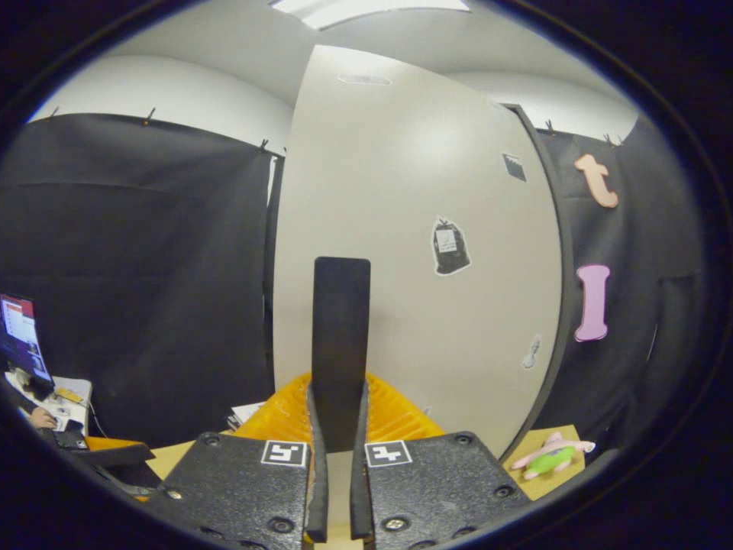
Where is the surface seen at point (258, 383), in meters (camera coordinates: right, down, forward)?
(-0.280, 0.329, 0.548)

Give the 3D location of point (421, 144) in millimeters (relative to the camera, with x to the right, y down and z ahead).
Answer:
(52, -129, 185)

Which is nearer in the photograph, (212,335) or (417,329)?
(417,329)

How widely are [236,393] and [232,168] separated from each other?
671mm

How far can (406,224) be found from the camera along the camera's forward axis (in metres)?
0.179

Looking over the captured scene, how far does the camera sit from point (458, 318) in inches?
6.47

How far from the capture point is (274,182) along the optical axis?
60.8cm

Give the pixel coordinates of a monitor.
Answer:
(20, 325)

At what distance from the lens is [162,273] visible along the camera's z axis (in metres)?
0.387

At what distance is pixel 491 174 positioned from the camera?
0.174 m

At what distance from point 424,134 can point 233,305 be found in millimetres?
567

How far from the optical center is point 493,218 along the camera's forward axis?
169mm

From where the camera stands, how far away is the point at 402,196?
182mm

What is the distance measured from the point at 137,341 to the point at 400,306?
497mm

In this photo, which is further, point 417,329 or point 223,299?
point 223,299

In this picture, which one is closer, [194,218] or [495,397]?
[495,397]

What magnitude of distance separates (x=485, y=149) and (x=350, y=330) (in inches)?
8.24

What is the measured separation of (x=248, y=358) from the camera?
1.787 ft

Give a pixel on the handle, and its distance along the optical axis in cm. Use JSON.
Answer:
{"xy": [340, 336], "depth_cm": 12.9}
